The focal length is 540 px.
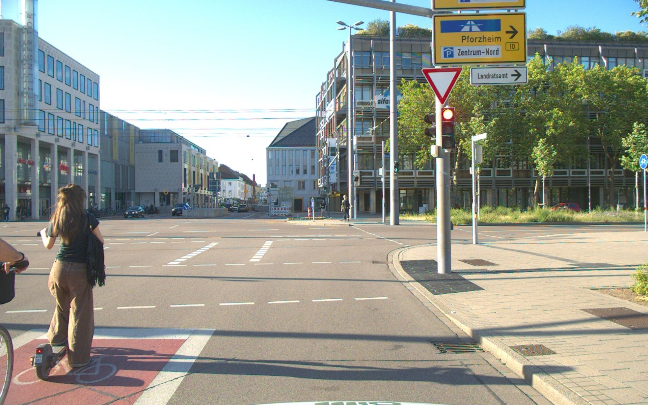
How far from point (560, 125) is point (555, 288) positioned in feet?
167

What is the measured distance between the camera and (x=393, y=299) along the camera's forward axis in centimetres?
849

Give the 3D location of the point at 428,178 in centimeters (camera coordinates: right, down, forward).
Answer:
(1220, -239, 6677)

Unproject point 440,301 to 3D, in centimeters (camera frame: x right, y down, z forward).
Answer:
(170, 148, 830)

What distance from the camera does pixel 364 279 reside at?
34.0 feet

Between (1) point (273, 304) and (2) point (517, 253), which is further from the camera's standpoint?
(2) point (517, 253)

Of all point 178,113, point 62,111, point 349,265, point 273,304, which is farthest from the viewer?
point 62,111

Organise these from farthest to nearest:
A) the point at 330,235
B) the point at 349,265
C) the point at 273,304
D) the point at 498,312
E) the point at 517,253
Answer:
the point at 330,235 → the point at 517,253 → the point at 349,265 → the point at 273,304 → the point at 498,312

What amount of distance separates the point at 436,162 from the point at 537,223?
37431 millimetres

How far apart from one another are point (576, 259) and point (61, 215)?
1172 cm

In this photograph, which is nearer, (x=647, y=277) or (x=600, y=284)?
(x=647, y=277)

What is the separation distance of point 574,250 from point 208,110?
24.1 metres

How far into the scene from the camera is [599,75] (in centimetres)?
6389

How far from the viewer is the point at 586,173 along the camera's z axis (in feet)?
227

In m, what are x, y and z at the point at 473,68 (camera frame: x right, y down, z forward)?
(2.93, -2.54, 11.07)

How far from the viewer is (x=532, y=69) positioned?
11.0 metres

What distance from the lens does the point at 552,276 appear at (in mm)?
10084

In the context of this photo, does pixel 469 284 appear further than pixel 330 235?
No

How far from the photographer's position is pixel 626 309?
23.3ft

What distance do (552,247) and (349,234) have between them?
29.5ft

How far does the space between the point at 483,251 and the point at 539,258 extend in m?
1.91

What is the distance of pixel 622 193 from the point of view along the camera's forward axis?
262 ft

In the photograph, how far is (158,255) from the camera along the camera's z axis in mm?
14716
